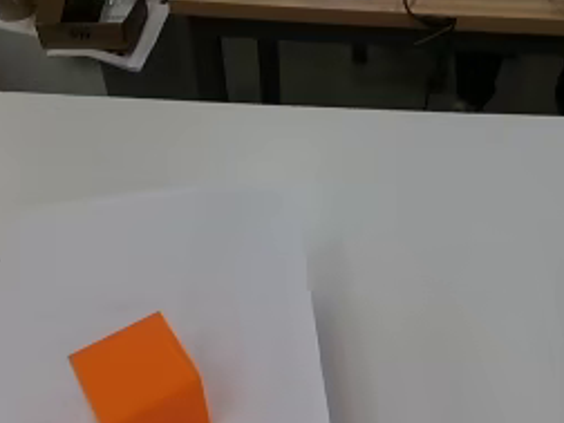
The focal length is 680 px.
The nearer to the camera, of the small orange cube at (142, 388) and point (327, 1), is the small orange cube at (142, 388).
